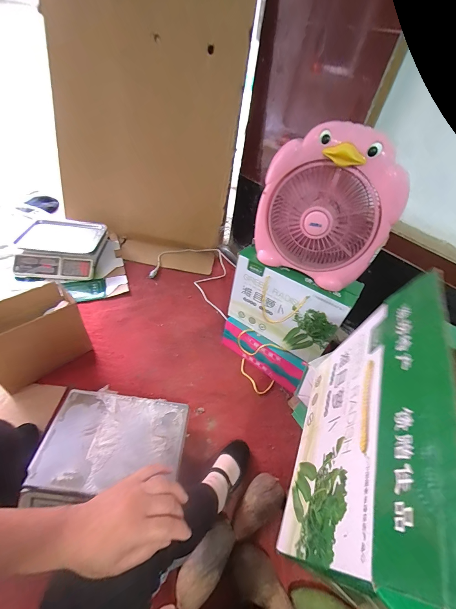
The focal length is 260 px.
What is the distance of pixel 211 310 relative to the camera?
1192 mm

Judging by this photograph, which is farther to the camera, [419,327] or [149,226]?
[149,226]

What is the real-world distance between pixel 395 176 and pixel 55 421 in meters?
1.009

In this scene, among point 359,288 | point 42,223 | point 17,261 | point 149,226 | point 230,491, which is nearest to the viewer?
point 230,491

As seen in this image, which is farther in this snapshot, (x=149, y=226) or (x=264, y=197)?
(x=149, y=226)

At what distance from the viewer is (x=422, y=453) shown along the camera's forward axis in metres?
0.232

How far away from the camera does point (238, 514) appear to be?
63.6 centimetres

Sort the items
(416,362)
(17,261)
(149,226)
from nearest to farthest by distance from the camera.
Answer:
(416,362) < (17,261) < (149,226)

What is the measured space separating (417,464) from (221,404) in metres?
0.696

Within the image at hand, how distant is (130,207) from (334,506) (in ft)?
4.912

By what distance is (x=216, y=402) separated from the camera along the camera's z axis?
2.875 ft

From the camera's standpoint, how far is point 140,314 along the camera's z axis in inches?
43.71

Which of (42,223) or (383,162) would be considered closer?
(383,162)

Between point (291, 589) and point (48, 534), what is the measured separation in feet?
1.993

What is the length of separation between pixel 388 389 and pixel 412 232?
730mm

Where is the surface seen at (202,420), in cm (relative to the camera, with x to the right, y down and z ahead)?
(-8.1, 37.2, 83.9)

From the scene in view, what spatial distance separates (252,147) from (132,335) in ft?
3.210

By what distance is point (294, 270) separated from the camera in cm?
77.1

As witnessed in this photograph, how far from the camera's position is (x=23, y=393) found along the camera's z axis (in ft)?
2.678

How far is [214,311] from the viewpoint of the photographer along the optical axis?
3.907ft

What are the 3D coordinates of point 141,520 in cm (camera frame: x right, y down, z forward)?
(-9.5, 23.6, 28.6)

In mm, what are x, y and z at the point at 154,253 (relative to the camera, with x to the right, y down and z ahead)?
(-394, -272, 1402)

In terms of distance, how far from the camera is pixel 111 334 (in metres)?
1.016
